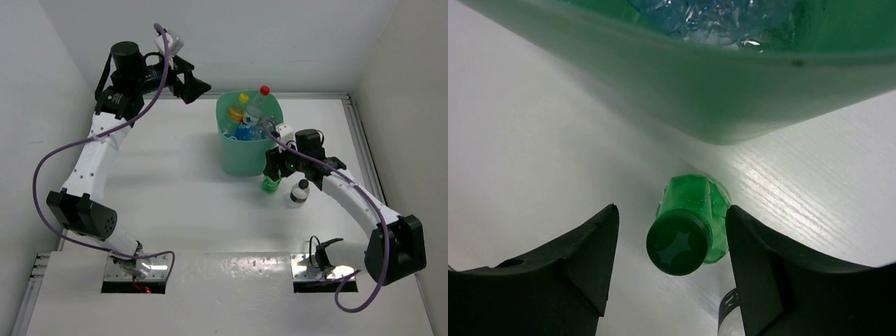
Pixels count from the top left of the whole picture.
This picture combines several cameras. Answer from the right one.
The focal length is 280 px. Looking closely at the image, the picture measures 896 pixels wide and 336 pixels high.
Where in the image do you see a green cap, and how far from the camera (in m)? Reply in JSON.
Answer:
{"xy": [689, 227], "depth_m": 0.124}

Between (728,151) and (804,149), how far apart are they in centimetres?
7.3

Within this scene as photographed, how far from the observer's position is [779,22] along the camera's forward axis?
0.864 feet

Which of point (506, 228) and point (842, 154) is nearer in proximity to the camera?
point (842, 154)

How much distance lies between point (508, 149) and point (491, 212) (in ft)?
0.250

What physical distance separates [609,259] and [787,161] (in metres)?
0.204

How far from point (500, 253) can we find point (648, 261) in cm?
17.5

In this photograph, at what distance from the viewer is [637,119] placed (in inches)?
11.37

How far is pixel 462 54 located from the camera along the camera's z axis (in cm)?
32.0

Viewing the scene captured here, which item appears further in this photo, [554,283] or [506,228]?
[506,228]

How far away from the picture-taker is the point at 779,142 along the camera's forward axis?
268mm

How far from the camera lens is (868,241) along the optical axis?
25.8 centimetres

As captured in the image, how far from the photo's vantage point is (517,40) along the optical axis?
0.309 m

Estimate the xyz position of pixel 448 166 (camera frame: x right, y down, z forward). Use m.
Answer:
(-0.271, -0.005, 0.324)

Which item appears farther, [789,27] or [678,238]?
[789,27]

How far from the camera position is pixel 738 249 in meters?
0.120

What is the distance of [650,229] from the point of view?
12.9cm

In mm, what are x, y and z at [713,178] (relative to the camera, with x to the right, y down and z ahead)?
(37, 7, 278)
